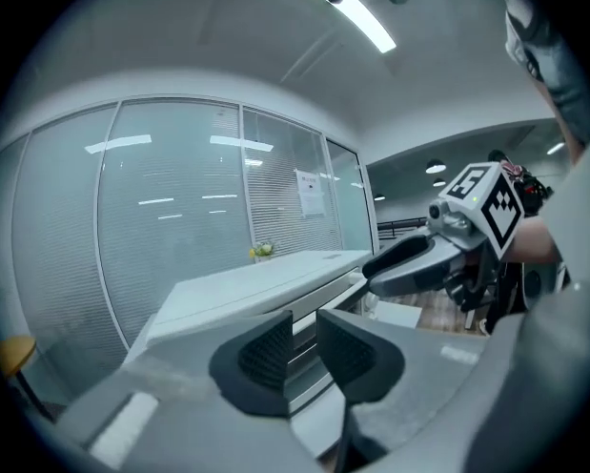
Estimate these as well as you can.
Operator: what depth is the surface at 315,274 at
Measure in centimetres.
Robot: About 23.7 centimetres from the camera.
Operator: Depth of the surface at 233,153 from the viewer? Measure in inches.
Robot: 40.2 inches, roughly.
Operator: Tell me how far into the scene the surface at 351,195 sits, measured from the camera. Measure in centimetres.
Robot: Roughly 196.0 centimetres.
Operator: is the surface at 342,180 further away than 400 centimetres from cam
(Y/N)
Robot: N.
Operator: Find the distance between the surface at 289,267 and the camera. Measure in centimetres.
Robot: It's about 31.0 centimetres away.
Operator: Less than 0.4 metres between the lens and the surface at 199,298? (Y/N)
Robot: Y.
